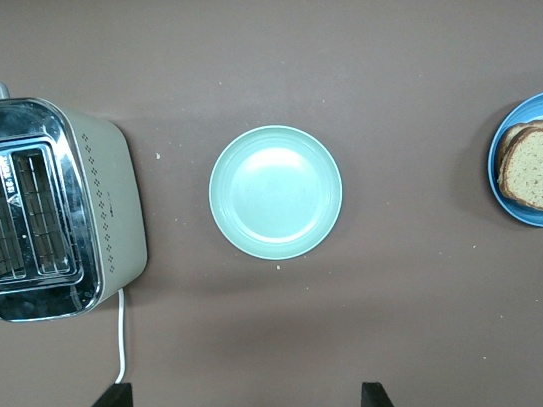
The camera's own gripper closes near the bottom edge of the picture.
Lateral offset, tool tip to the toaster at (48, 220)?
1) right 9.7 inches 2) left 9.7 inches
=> 2) left 9.7 inches
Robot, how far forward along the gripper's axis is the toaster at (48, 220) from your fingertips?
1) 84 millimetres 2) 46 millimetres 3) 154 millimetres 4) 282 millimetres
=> 4) 282 millimetres
